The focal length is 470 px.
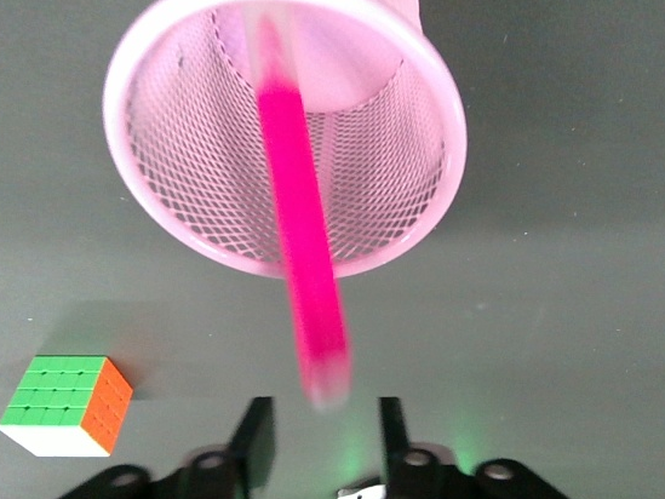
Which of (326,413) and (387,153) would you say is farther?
(326,413)

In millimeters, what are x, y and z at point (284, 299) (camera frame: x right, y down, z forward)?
(-33, 34, 321)

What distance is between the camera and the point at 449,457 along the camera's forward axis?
518 mm

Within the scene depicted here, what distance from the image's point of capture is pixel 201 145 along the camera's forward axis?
0.540 feet

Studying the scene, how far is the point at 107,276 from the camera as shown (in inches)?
12.26

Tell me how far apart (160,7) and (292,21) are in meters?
0.10

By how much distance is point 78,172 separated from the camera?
0.25 metres

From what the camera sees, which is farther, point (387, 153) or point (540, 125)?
point (540, 125)

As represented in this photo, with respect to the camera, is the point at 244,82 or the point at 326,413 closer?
the point at 244,82

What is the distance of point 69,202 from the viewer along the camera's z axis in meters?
0.27

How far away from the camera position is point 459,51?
0.20 meters

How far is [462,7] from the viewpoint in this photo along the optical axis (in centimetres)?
18.3

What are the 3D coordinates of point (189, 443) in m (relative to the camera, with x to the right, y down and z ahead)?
(-0.156, 0.213, 0.512)

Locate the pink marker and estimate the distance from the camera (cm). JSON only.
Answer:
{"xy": [304, 250], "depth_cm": 10.8}

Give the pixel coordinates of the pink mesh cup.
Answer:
(159, 201)

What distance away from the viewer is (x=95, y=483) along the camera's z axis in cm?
10.9

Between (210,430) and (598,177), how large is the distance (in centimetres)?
42.6

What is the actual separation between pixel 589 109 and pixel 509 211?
66 millimetres

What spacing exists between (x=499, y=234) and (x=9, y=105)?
0.838ft
